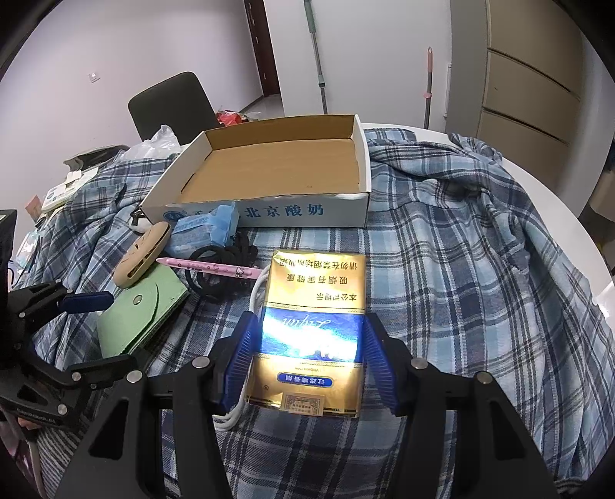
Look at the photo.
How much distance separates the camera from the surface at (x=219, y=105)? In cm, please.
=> about 236.6 centimetres
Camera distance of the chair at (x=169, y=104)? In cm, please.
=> about 74.2 centimetres
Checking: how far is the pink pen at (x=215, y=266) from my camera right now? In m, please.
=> about 0.154 metres
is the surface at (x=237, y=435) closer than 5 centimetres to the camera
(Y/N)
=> N
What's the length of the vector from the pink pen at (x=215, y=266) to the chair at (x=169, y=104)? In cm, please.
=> about 104.2 centimetres
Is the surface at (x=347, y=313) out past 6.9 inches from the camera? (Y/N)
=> N
